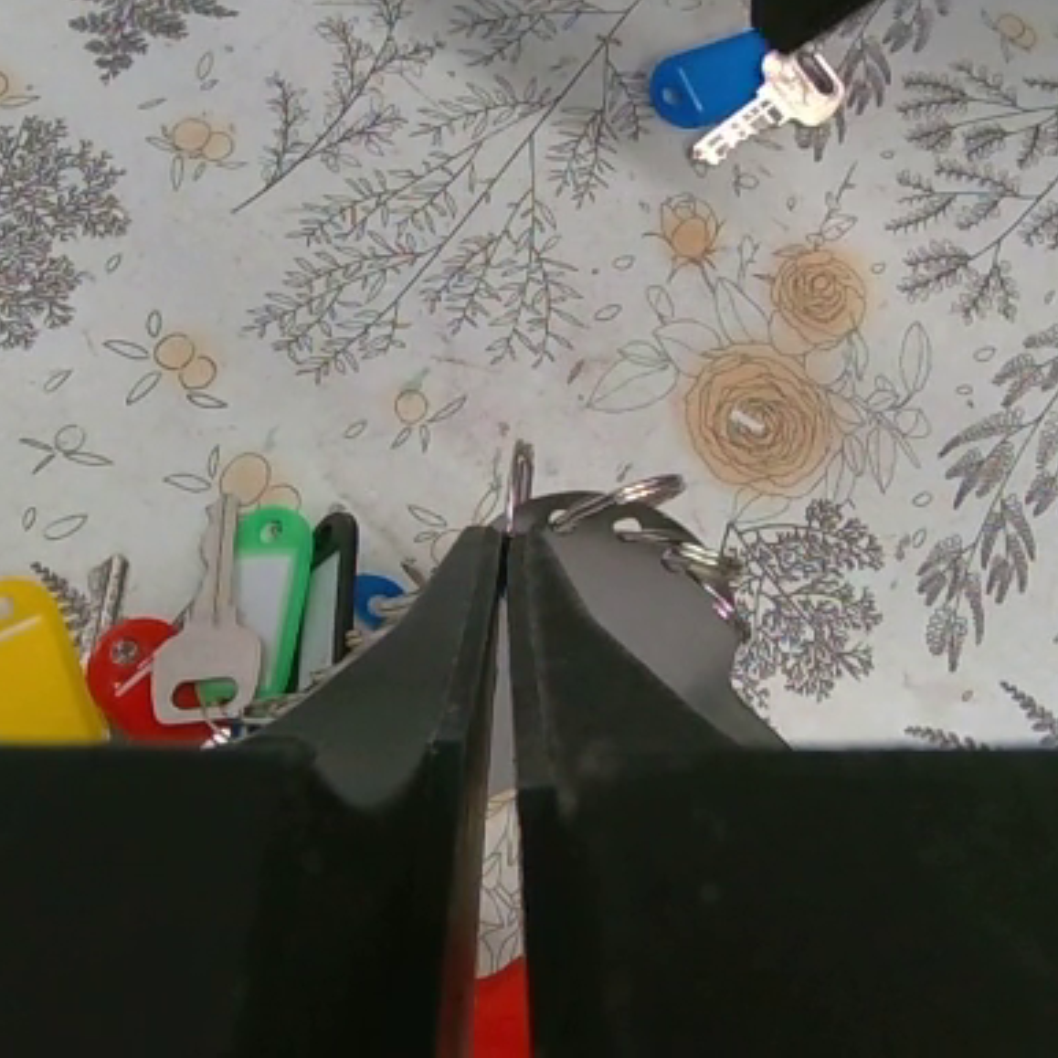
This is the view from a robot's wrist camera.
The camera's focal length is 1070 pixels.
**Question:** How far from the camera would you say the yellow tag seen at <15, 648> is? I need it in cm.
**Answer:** From the viewpoint of this photo, the yellow tag seen at <15, 648> is 22.6 cm away.

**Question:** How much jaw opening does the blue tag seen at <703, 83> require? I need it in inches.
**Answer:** To fit around the blue tag seen at <703, 83>, the fingers should spread 0.8 in.

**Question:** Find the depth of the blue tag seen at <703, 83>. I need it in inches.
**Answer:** The range from the camera to the blue tag seen at <703, 83> is 11.6 in.

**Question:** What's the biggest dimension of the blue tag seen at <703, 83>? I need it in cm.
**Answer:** The physical length of the blue tag seen at <703, 83> comes to roughly 3.3 cm.

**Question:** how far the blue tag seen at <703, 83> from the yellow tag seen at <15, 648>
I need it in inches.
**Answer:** Going straight from the blue tag seen at <703, 83> to the yellow tag seen at <15, 648> covers 8.8 in.

